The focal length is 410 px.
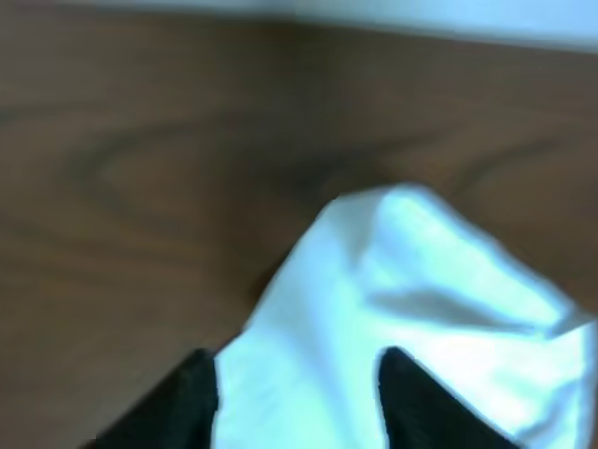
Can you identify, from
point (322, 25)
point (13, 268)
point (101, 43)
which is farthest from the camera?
point (322, 25)

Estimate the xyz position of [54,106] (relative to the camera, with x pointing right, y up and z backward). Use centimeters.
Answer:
(-13.0, 6.3, -21.3)

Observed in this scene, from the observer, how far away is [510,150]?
0.796 feet

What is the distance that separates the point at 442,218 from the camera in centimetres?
22.8

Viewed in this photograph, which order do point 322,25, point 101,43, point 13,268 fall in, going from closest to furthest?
1. point 13,268
2. point 101,43
3. point 322,25

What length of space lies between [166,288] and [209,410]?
121 millimetres

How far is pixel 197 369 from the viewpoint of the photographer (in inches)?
3.15

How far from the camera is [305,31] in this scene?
0.241 metres

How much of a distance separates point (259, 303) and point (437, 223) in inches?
4.24

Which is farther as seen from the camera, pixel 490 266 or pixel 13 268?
pixel 490 266

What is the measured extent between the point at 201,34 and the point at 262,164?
8.5 cm

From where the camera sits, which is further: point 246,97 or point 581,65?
point 581,65

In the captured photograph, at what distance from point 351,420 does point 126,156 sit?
178 mm

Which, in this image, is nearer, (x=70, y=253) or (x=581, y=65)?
(x=70, y=253)

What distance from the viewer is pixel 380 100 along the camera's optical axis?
0.781 feet

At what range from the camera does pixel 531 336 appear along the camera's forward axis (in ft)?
0.717

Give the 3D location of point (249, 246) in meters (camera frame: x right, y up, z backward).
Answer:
(-0.026, -0.011, -0.212)

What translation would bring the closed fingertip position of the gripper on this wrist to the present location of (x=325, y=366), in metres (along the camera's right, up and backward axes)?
(0.015, -0.037, -0.109)

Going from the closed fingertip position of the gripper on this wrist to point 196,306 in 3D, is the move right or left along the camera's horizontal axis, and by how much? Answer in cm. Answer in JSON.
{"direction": "left", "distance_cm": 5.1}

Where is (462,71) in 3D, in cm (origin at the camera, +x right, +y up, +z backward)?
(10.1, 9.4, -24.9)

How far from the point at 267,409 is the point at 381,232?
108 mm

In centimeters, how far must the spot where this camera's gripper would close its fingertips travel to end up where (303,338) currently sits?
11.2

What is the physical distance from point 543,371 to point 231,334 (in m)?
0.168

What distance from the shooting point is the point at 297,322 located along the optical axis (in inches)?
8.11

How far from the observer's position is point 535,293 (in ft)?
0.736

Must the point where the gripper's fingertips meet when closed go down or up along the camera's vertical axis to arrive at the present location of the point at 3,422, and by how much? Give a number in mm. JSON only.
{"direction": "down", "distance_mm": 56}

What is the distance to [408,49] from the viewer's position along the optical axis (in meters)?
0.248
